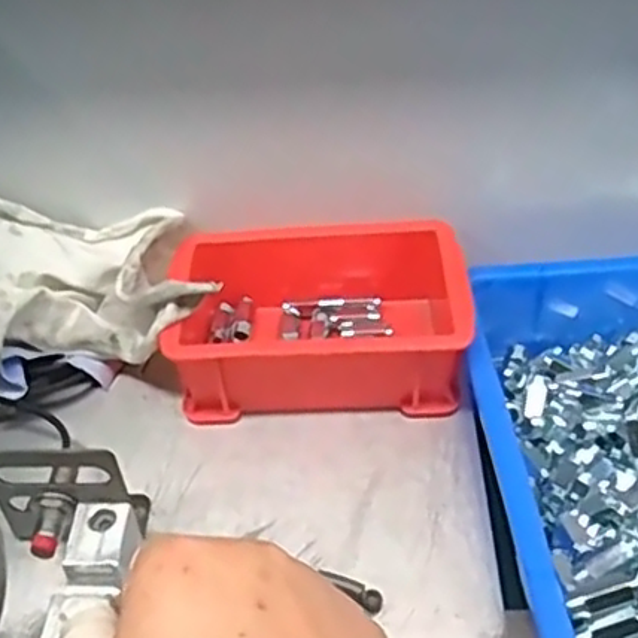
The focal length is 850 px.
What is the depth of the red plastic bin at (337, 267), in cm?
44.7
